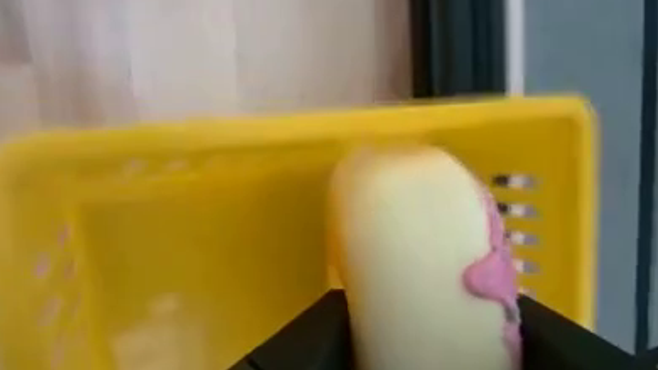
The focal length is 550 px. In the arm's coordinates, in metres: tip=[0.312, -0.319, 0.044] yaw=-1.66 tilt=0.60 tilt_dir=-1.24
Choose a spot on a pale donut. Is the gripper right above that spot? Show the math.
Pale donut: pixel (410, 217)
Going straight down, the gripper lands at: (316, 269)
Error right in the picture ~ -0.015 m (measured in the arm's xy plane; from this camera angle, the point appears right of the landing spot)
Error up in the picture ~ 0.022 m
Picture right, in the arm's axes = (cos(yaw), sin(yaw)) = (cos(-1.66), sin(-1.66)) = (-0.089, -0.996)
Picture up, in the arm's axes = (-sin(yaw), cos(yaw)) = (0.996, -0.089)
Move = error right * picture right + error up * picture up = -0.015 * (-0.089, -0.996) + 0.022 * (0.996, -0.089) = (0.023, 0.013) m
Goal = tip + move = (0.312, -0.319) + (0.023, 0.013) = (0.335, -0.306) m
Distance to move = sqrt(0.023**2 + 0.013**2) = 0.026 m
Lined up (within 0.02 m)? 0.026 >= 0.02, so no
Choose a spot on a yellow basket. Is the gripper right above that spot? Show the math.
Yellow basket: pixel (147, 233)
Going straight down, the gripper lands at: (316, 269)
Error right in the picture ~ -0.043 m
Error up in the picture ~ 0.013 m
Picture right, in the arm's axes = (cos(yaw), sin(yaw)) = (cos(-1.66), sin(-1.66)) = (-0.089, -0.996)
Picture up, in the arm's axes = (-sin(yaw), cos(yaw)) = (0.996, -0.089)
Move = error right * picture right + error up * picture up = -0.043 * (-0.089, -0.996) + 0.013 * (0.996, -0.089) = (0.017, 0.042) m
Goal = tip + move = (0.312, -0.319) + (0.017, 0.042) = (0.329, -0.277) m
Distance to move = sqrt(0.017**2 + 0.042**2) = 0.045 m
Lined up (within 0.02 m)? 0.045 >= 0.02, so no
